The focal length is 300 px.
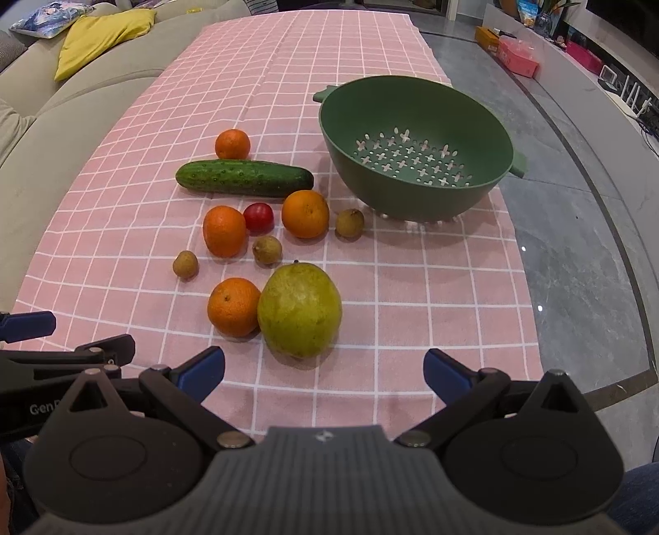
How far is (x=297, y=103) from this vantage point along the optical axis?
40.4cm

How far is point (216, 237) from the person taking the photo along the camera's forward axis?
0.26 metres

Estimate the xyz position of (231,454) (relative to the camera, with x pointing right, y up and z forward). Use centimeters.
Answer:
(-1.8, -3.5, 5.2)

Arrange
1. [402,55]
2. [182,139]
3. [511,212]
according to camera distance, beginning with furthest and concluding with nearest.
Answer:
[511,212] → [402,55] → [182,139]

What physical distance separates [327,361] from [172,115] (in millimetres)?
462

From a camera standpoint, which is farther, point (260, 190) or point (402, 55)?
point (402, 55)

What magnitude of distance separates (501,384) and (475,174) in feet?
0.97

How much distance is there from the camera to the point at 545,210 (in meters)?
0.80

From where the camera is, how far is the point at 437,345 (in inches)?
9.44

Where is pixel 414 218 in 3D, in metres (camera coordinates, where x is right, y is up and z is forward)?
(0.081, 0.053, 0.265)

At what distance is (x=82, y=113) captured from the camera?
48.7 cm

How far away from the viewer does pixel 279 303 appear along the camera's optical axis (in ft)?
0.65

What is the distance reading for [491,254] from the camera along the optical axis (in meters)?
0.28

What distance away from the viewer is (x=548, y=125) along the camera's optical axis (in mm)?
1045

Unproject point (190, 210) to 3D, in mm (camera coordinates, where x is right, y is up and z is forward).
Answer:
(-147, 74, 313)

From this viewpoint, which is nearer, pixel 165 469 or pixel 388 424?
pixel 165 469

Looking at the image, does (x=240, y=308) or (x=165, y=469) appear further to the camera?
(x=240, y=308)

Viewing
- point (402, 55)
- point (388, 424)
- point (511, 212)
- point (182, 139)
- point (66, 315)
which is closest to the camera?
point (388, 424)

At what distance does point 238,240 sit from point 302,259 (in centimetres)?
6.1

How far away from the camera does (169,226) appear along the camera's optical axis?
306 mm

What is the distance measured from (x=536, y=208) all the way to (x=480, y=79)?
92.9cm

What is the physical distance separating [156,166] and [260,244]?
235 mm

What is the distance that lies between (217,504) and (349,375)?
0.662 feet
